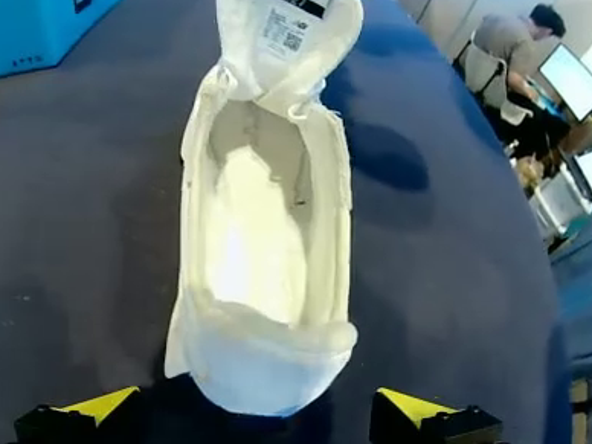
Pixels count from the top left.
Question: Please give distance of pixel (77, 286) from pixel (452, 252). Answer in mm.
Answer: 311 mm

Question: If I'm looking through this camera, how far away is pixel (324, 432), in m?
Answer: 0.172 m

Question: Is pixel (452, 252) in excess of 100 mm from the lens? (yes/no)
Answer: yes

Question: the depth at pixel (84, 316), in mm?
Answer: 168 mm

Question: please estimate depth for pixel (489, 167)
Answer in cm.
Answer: 38.4 cm

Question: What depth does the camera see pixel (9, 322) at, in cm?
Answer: 14.7 cm

